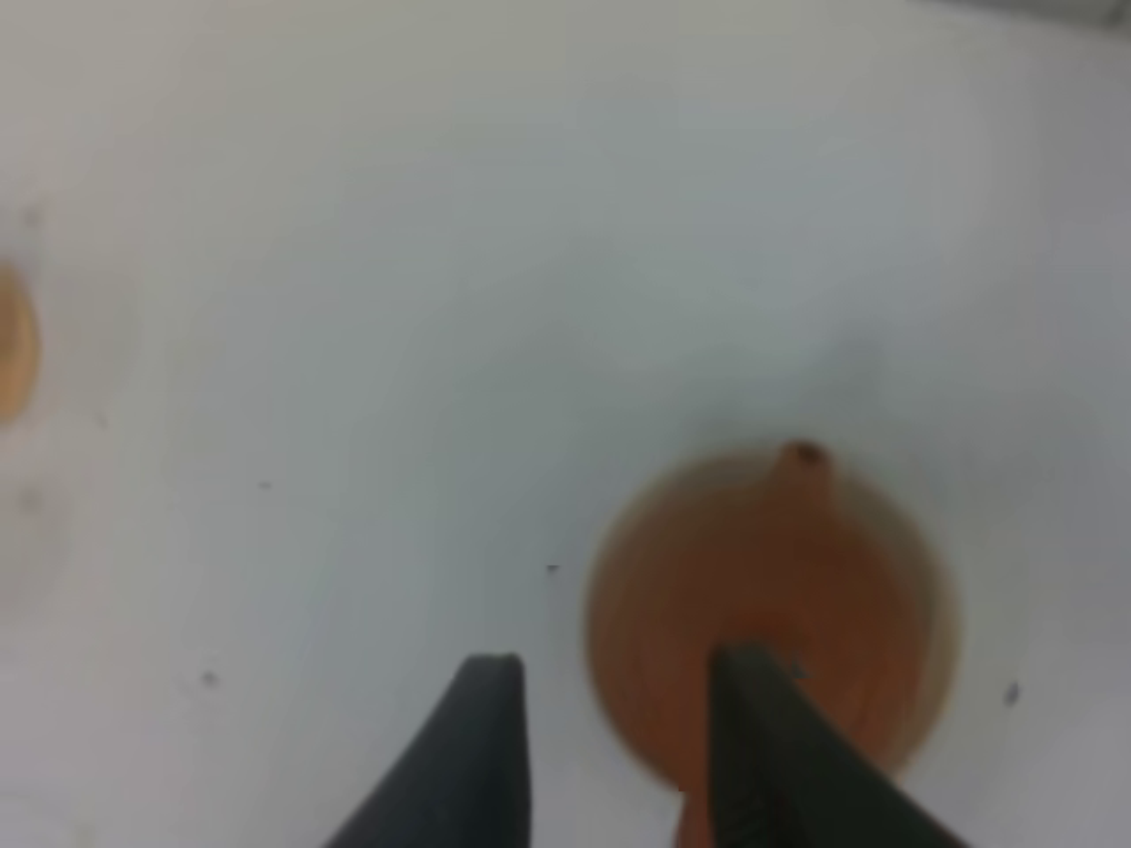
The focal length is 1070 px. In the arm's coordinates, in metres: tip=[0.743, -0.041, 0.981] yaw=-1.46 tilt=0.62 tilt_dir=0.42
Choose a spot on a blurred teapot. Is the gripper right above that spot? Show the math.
Blurred teapot: at (780, 592)
Spot straight below the gripper: (696, 653)
Offset right in the image ≈ 0.024 m
Offset up in the image ≈ 0.016 m
Image right, in the arm's axes = (cos(yaw), sin(yaw)) = (cos(-1.46), sin(-1.46)) = (0.111, -0.994)
Image up, in the arm's axes = (-sin(yaw), cos(yaw)) = (0.994, 0.111)
Move = offset right × image right + offset up × image up = 0.024 × (0.111, -0.994) + 0.016 × (0.994, 0.111) = (0.019, -0.022) m
Goal = tip + move = (0.743, -0.041) + (0.019, -0.022) = (0.762, -0.063) m
Length of the move = √(0.019² + (-0.022)²) = 0.029 m
Lined up (within 0.02 m)? 0.029 ≥ 0.02, so no
